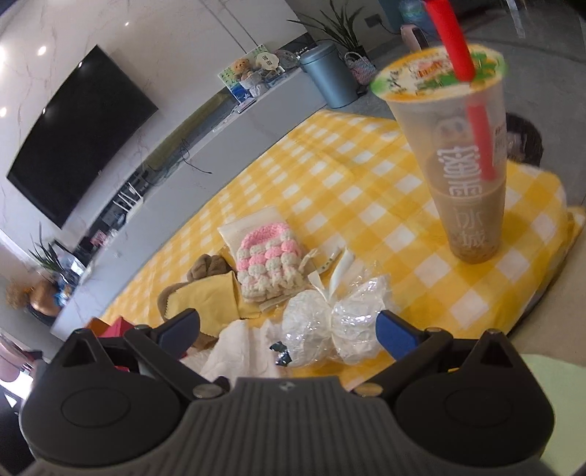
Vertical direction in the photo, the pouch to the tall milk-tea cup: up.
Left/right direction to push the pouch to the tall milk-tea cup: right.
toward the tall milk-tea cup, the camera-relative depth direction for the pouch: closer
